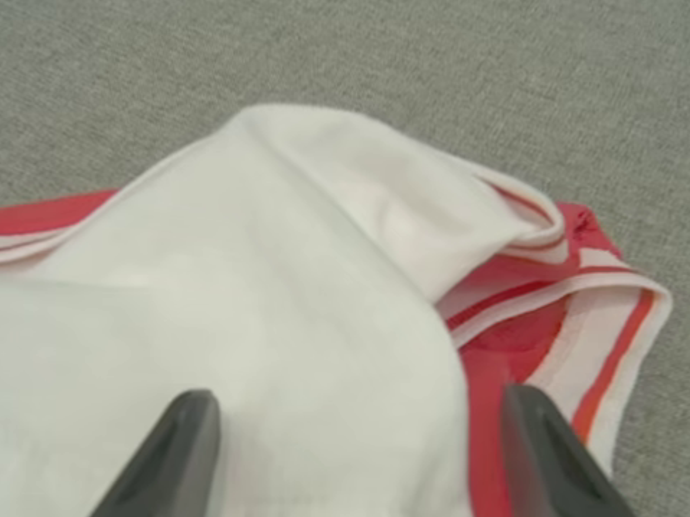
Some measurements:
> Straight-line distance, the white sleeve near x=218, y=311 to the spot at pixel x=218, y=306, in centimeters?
approx 0.1 cm
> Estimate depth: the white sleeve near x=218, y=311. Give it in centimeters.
That's 11.2 cm.
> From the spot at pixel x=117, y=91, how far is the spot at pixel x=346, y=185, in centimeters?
My estimate is 11.8 cm.
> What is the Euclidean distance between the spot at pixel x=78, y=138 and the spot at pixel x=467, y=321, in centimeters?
About 13.3 cm, straight-line.
